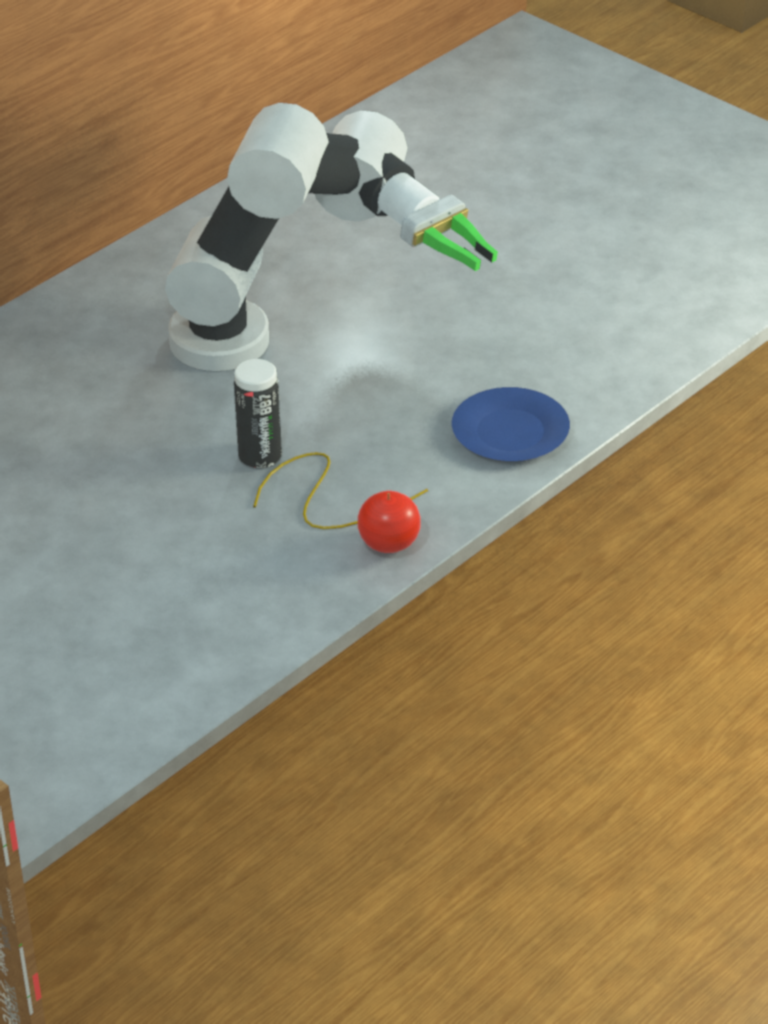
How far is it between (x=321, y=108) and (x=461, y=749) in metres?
1.058

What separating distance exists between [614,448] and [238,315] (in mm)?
569

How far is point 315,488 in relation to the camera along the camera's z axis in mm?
3520

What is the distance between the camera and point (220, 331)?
146.21 inches

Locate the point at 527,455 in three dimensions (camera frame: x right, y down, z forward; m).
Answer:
(0.196, -0.077, 3.553)

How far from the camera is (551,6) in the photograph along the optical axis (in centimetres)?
570.7

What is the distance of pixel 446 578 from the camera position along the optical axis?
429.5 cm

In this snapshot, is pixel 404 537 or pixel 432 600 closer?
pixel 404 537

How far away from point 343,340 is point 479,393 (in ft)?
0.799

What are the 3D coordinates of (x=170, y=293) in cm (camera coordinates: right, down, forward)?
(-30.0, -30.7, 366.4)

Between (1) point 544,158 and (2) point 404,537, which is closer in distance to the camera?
(2) point 404,537

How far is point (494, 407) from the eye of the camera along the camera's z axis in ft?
11.957

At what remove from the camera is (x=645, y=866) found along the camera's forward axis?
3813 millimetres

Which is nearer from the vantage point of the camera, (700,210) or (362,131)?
(362,131)

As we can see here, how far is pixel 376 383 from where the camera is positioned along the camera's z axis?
12.140 feet

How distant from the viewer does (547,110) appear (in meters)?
4.244

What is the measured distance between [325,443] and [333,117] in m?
0.839

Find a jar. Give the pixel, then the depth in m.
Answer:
(257, 413), 3.490 m
